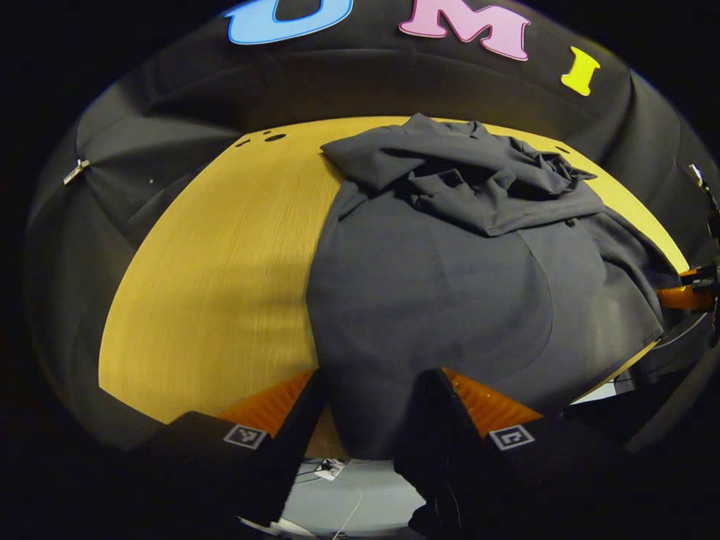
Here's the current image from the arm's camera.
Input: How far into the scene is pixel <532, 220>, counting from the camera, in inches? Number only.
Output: 8.1
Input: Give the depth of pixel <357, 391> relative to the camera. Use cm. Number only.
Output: 13.5
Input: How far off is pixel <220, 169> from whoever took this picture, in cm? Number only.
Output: 40.0
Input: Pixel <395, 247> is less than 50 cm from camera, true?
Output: yes
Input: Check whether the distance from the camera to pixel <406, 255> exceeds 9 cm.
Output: yes
